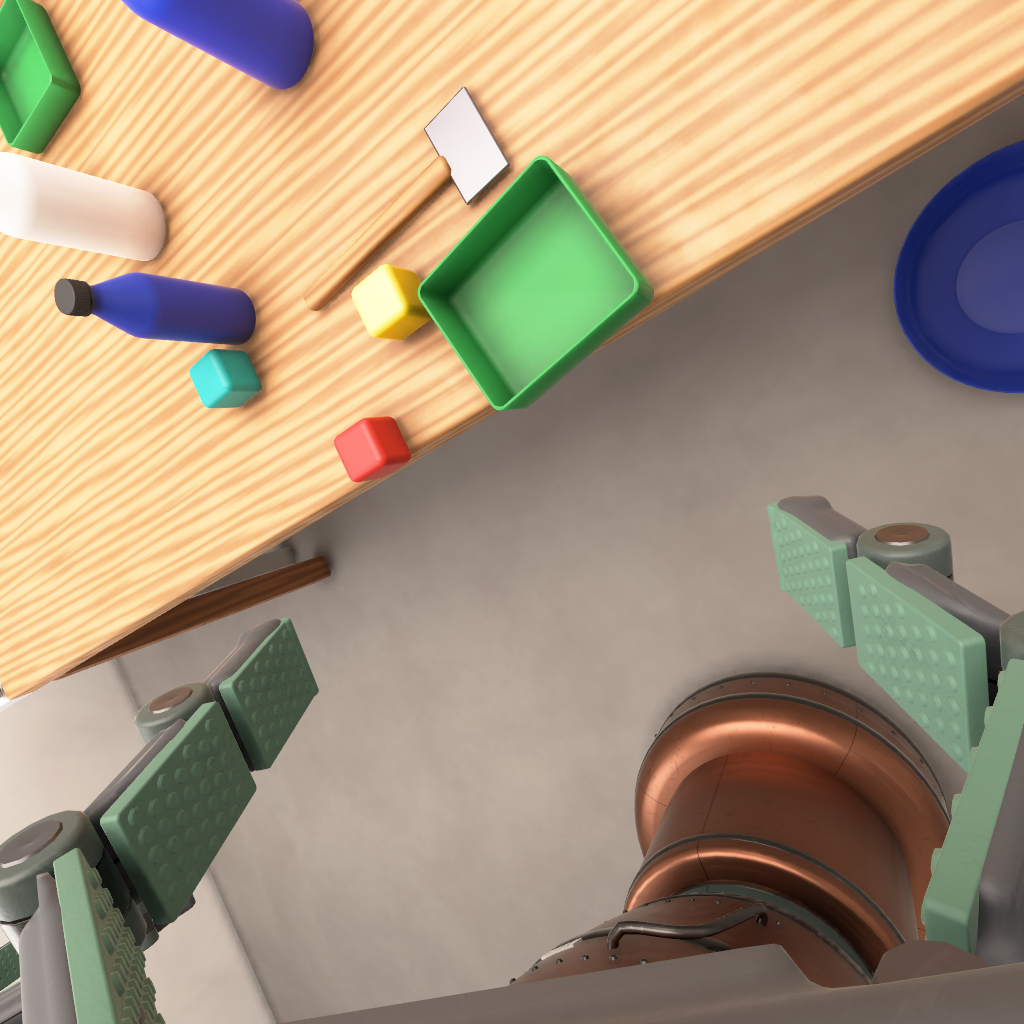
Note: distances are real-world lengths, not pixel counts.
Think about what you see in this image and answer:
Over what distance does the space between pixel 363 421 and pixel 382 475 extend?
0.208ft

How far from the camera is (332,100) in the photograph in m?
0.60

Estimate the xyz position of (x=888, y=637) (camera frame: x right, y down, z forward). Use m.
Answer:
(0.066, 0.022, 0.112)

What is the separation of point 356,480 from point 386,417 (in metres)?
0.07

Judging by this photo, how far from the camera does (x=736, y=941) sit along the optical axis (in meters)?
0.60

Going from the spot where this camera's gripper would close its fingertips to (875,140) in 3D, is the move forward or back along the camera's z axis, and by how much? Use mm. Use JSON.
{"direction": "forward", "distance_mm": 249}

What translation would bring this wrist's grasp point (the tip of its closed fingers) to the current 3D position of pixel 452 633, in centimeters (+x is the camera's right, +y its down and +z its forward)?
(-14.9, 26.9, 136.9)

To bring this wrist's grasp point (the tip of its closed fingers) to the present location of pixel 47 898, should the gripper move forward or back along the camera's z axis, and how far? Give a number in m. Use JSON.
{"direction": "back", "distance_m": 0.077}

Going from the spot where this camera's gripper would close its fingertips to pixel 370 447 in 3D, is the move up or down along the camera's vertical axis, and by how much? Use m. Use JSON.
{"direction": "up", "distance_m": 0.085}

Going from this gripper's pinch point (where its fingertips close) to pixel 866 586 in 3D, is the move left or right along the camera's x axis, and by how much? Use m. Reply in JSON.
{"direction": "right", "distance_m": 0.060}

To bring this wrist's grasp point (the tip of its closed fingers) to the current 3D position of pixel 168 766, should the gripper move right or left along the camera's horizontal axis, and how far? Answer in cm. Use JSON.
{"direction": "left", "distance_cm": 6.9}

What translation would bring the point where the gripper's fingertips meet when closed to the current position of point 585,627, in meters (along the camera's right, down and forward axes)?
(0.155, 0.225, 1.206)

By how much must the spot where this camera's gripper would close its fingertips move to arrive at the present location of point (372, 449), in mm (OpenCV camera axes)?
(-133, -83, 416)

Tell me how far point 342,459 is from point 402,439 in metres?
0.06

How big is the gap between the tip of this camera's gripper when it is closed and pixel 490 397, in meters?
0.37

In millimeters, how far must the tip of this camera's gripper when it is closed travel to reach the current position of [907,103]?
449

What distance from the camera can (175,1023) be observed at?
192.8cm

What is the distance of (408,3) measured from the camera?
0.55m

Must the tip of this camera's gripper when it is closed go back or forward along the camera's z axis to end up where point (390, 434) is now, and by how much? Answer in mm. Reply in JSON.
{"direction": "forward", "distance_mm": 436}

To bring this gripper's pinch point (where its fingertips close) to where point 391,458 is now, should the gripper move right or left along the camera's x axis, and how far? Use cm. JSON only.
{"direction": "left", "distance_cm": 11.7}
